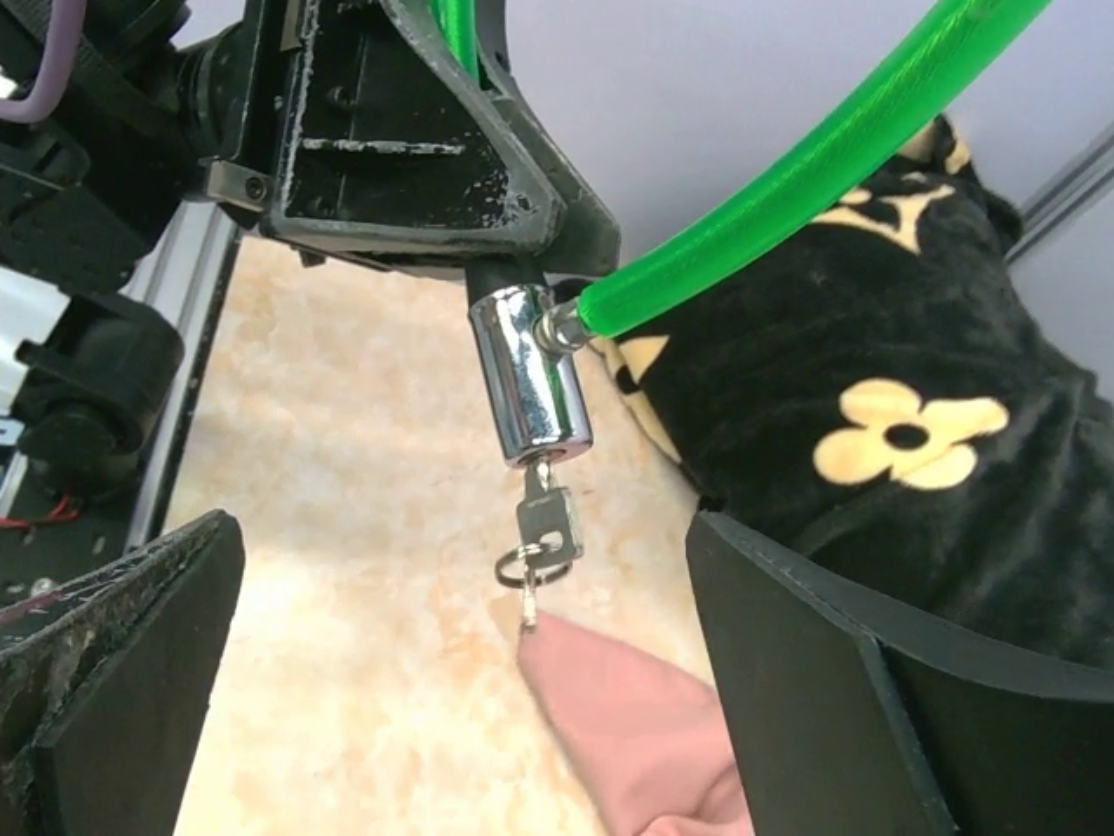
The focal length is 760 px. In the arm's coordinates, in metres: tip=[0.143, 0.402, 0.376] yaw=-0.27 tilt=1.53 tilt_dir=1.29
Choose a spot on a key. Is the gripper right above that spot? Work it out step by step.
Key: at (545, 521)
Spot straight below the gripper: (257, 833)
Offset right in the image ≈ 0.019 m
Offset up in the image ≈ 0.008 m
Image right, in the arm's axes = (cos(yaw), sin(yaw)) = (cos(-0.27), sin(-0.27)) = (0.964, -0.267)
Image up, in the arm's axes = (-sin(yaw), cos(yaw)) = (0.267, 0.964)
Move = offset right * image right + offset up * image up = 0.019 * (0.964, -0.267) + 0.008 * (0.267, 0.964) = (0.020, 0.003) m
Goal = tip + move = (0.143, 0.402) + (0.020, 0.003) = (0.163, 0.405) m
Distance to move = sqrt(0.020^2 + 0.003^2) = 0.02022 m
Lined up (within 0.02 m)? 0.02022 >= 0.02, so no
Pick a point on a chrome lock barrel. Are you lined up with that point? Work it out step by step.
Chrome lock barrel: at (533, 375)
Spot straight below the gripper: (257, 833)
Offset right in the image ≈ 0.011 m
Offset up in the image ≈ 0.036 m
Image right, in the arm's axes = (cos(yaw), sin(yaw)) = (cos(-0.27), sin(-0.27)) = (0.964, -0.267)
Image up, in the arm's axes = (-sin(yaw), cos(yaw)) = (0.267, 0.964)
Move = offset right * image right + offset up * image up = 0.011 * (0.964, -0.267) + 0.036 * (0.267, 0.964) = (0.020, 0.032) m
Goal = tip + move = (0.143, 0.402) + (0.020, 0.032) = (0.163, 0.434) m
Distance to move = sqrt(0.020^2 + 0.032^2) = 0.038 m
Lined up (within 0.02 m)? 0.038 >= 0.02, so no
